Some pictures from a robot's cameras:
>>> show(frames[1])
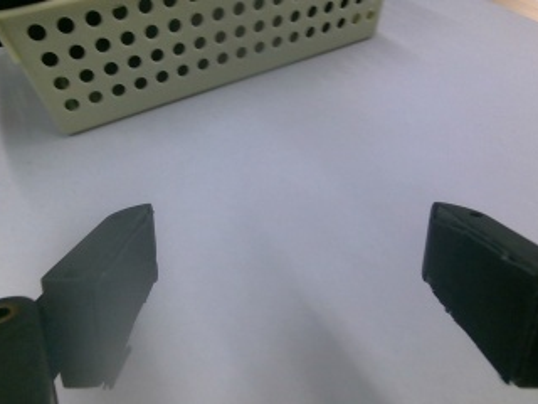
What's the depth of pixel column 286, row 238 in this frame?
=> about 18.6 centimetres
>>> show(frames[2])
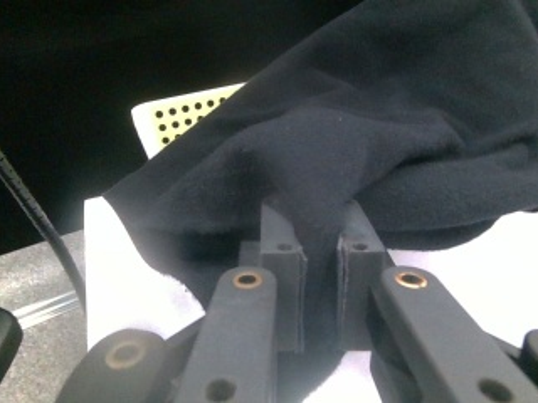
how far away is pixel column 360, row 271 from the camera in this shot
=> about 7.8 centimetres
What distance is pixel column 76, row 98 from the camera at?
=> about 104.0 centimetres
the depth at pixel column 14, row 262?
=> about 141.1 centimetres
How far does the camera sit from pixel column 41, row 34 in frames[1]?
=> about 19.7 centimetres
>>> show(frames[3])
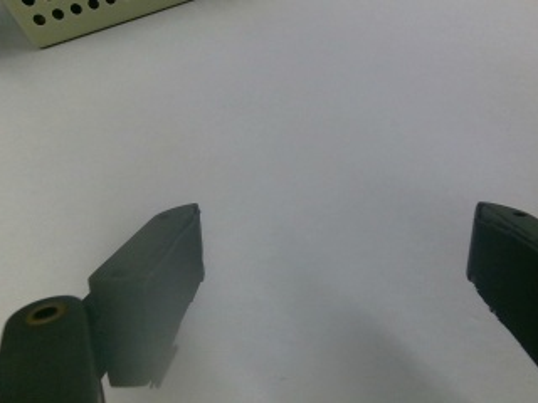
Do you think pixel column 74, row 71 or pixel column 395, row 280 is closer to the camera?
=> pixel column 395, row 280
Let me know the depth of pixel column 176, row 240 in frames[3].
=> about 8.1 centimetres
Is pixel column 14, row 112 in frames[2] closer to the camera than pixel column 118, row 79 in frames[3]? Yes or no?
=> no
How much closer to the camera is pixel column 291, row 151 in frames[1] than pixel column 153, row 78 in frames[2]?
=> 85.7 centimetres
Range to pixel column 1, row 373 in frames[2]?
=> about 24.4 centimetres
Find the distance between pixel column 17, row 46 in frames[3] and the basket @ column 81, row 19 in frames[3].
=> about 6.4 centimetres
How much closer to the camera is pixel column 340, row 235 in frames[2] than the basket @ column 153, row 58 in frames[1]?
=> 15.2 centimetres
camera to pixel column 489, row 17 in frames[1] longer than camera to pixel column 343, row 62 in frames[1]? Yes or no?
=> yes
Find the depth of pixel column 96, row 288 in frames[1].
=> about 6.4 centimetres
